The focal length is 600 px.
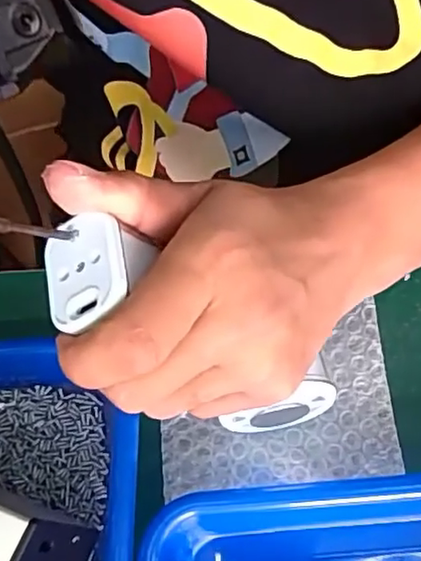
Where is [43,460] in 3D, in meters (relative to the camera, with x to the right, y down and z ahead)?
(-0.088, 0.096, 0.315)

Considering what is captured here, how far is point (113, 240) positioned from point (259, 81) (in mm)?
130

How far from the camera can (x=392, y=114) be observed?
302 millimetres

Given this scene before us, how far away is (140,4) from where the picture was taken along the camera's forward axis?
0.271 metres

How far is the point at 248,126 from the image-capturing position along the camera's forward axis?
347 mm

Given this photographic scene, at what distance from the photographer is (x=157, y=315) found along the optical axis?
0.186 meters

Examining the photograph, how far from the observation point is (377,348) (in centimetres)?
31.4

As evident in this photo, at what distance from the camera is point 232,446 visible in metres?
0.303

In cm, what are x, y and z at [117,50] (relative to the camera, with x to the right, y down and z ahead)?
(-5.1, -12.7, 37.0)

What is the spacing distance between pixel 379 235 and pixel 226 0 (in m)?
0.114

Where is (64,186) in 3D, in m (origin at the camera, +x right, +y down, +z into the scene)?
(-0.044, -0.027, 0.196)

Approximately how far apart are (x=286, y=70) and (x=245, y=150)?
0.231 ft

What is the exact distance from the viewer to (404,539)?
272 millimetres

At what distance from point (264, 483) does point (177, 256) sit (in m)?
0.150

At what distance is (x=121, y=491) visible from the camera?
0.279 metres

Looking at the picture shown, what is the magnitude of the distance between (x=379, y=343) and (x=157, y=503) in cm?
14.5

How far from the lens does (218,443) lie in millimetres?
306

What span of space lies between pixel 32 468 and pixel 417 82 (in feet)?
0.884
